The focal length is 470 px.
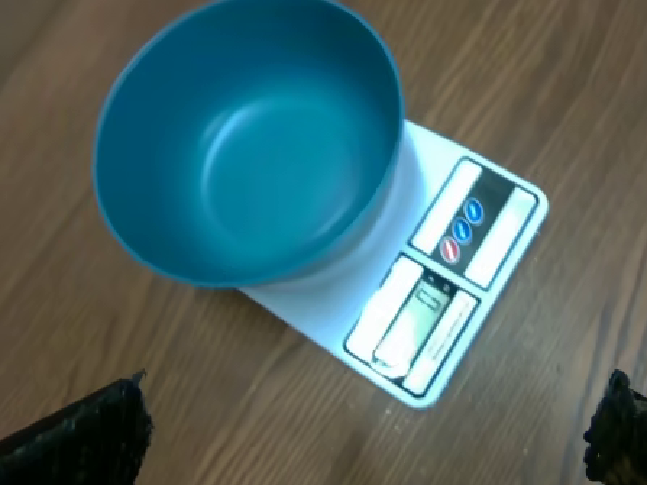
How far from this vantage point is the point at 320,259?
0.707 ft

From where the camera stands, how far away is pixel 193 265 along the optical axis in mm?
265

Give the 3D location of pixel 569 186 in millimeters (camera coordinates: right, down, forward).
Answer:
(157, -36, 284)

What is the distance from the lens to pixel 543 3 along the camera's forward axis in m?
0.326

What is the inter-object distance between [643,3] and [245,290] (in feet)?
1.110

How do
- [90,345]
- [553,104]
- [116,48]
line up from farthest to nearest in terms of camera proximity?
[116,48]
[90,345]
[553,104]

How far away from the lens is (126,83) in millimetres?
273

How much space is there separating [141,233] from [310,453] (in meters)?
0.159

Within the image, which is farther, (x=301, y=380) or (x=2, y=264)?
(x=2, y=264)

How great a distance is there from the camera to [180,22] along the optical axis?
27.3cm

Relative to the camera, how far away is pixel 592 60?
0.995 feet

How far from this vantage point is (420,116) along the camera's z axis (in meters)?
0.327

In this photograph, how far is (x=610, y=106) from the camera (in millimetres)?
291

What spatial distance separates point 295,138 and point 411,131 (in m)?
0.075

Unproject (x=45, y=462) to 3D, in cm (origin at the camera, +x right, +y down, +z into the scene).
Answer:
(-4.0, 3.2, 7.4)

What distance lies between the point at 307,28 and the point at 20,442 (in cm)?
25.3

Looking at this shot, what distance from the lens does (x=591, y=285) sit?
263mm

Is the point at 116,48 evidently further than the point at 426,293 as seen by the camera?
Yes

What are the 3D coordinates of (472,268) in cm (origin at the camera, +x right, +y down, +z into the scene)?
(8.9, 1.6, 27.1)

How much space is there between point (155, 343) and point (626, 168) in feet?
1.088

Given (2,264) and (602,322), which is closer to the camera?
(602,322)

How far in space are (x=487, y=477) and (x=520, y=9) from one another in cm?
31.8

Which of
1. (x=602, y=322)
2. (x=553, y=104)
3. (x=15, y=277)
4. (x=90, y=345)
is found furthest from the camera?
(x=15, y=277)
